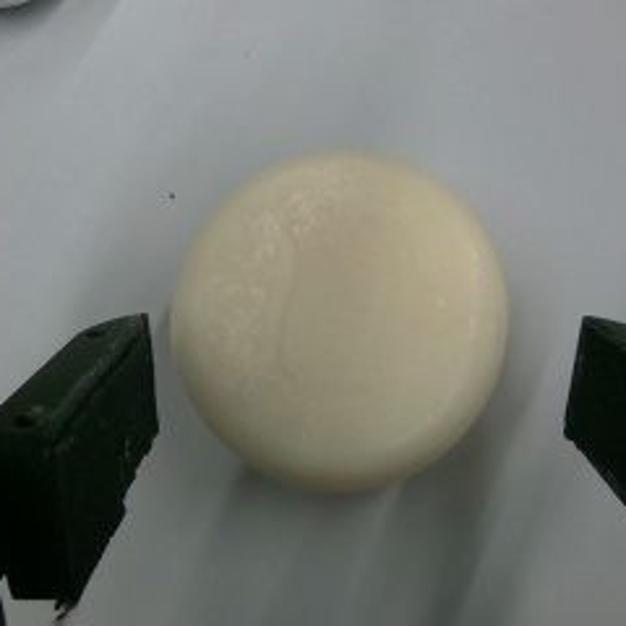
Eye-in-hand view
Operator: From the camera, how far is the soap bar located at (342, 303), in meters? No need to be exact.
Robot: 0.10 meters.
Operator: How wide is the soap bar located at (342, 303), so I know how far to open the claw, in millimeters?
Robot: 63 millimeters.
